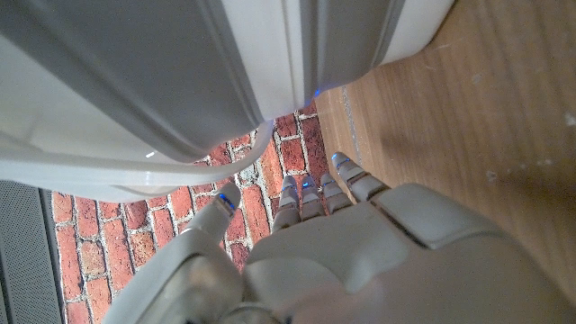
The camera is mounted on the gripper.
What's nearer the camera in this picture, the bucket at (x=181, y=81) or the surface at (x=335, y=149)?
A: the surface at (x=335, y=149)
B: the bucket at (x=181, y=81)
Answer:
B
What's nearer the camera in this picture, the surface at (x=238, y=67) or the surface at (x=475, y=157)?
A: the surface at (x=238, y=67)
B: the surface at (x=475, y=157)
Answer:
A
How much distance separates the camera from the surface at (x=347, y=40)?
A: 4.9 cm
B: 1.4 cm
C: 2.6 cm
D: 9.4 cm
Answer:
D
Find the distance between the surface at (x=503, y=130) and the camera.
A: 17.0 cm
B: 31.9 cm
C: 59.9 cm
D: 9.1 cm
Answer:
D
